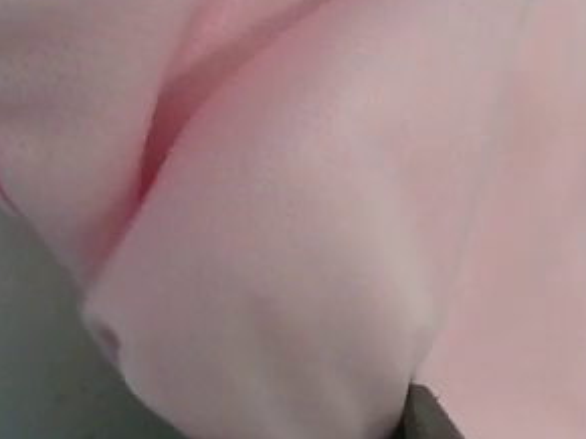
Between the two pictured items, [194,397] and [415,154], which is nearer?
[194,397]

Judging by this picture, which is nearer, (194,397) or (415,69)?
(194,397)

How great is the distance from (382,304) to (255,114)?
3.5cm

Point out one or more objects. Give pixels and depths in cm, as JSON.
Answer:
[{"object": "pink cloth", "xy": [546, 177], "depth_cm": 16.6}]

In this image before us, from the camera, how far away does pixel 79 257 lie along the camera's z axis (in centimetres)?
11.9

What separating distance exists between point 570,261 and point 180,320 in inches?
4.15

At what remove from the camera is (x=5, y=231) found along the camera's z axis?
0.378ft

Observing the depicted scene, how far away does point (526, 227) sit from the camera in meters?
0.167

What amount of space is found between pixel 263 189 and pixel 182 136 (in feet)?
0.051

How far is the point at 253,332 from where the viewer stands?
11.1 cm

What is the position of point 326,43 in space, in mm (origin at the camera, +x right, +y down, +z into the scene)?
(5, -26, 122)

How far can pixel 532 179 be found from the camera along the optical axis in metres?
0.164

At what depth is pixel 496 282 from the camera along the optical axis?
165 millimetres

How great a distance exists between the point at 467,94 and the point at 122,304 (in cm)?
7.0

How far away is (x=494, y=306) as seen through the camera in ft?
0.544

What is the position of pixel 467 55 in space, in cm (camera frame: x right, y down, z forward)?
(3.0, -2.8, 13.7)

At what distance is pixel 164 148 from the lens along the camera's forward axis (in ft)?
0.399
